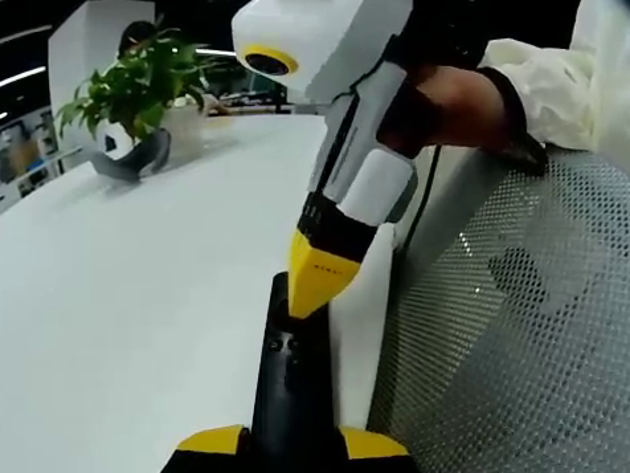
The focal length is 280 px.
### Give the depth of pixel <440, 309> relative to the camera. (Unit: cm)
15.5

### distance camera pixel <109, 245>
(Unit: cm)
25.6

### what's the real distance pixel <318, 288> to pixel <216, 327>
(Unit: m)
0.079

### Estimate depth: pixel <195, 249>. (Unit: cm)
24.7

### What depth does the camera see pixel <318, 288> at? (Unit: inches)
5.3

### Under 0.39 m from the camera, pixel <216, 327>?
yes

